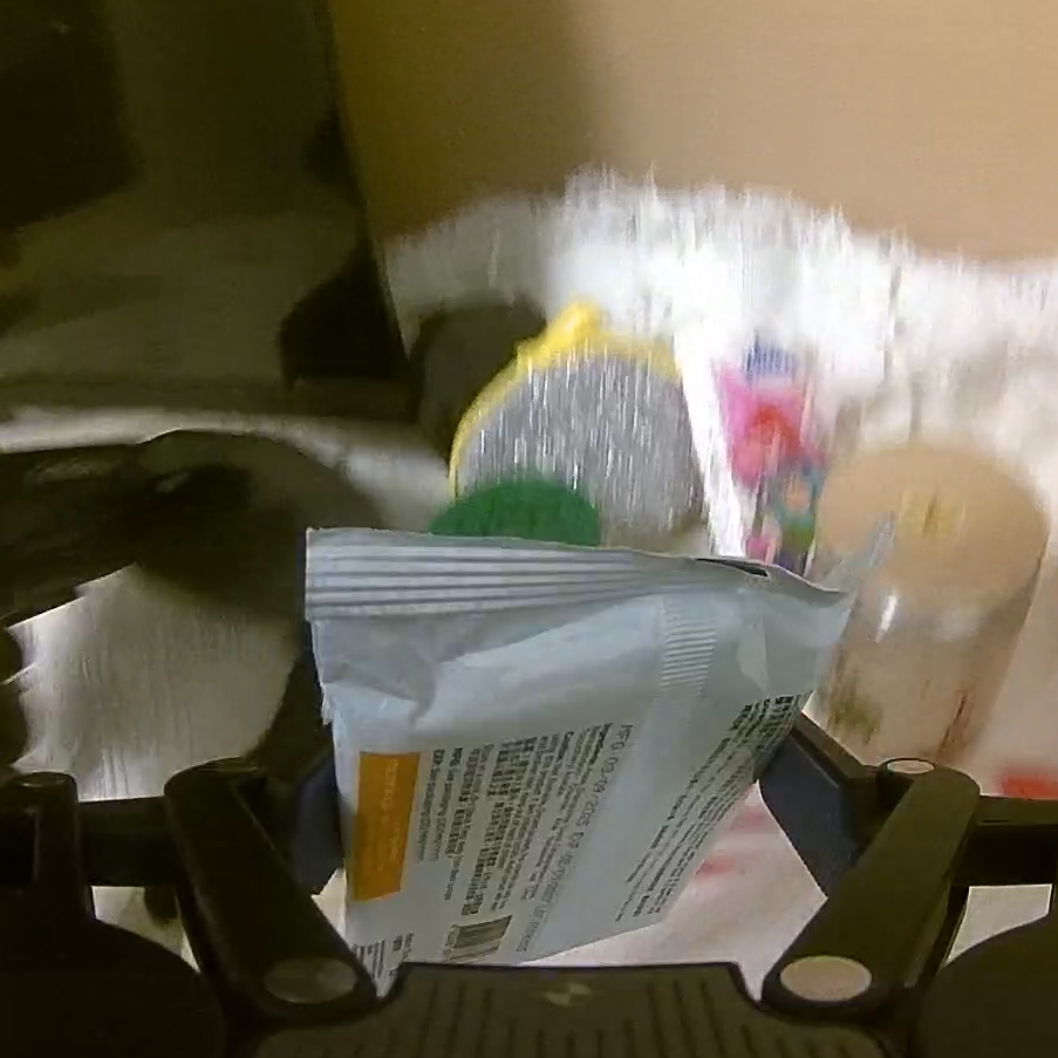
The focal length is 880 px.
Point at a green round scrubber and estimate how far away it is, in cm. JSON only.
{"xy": [518, 510], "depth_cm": 31.0}
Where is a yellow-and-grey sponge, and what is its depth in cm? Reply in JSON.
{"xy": [594, 439], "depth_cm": 33.7}
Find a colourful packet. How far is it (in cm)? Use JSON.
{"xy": [764, 451], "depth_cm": 34.1}
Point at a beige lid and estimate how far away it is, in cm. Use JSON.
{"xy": [922, 545], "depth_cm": 23.2}
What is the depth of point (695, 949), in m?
0.259
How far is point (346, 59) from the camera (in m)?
0.371
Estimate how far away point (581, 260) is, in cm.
36.9
